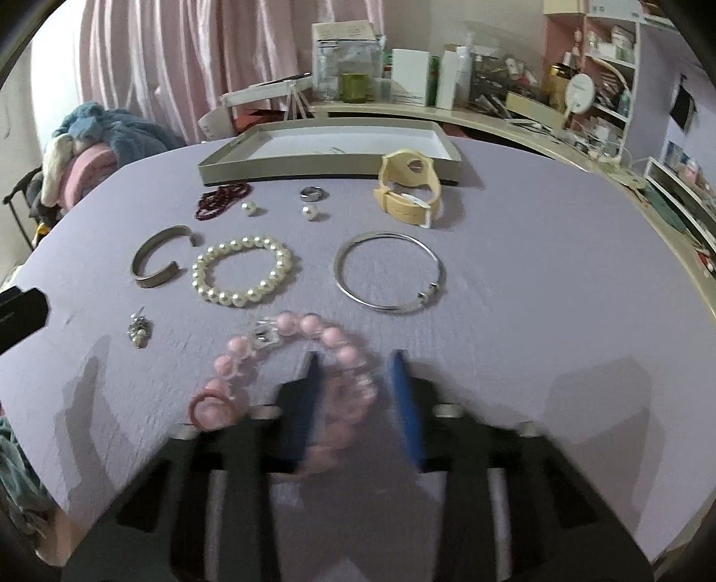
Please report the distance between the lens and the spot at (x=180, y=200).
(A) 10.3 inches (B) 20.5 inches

A

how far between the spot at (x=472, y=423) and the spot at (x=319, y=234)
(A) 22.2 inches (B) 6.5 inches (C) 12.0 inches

B

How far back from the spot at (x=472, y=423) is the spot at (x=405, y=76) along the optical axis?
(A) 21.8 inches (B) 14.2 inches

A

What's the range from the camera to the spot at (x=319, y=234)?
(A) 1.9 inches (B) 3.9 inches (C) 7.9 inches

C

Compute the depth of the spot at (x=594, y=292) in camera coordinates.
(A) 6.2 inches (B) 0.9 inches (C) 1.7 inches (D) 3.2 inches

A

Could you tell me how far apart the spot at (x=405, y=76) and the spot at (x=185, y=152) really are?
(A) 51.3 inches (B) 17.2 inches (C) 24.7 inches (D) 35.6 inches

C

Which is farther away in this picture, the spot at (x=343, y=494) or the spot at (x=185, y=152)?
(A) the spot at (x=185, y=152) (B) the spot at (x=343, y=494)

A

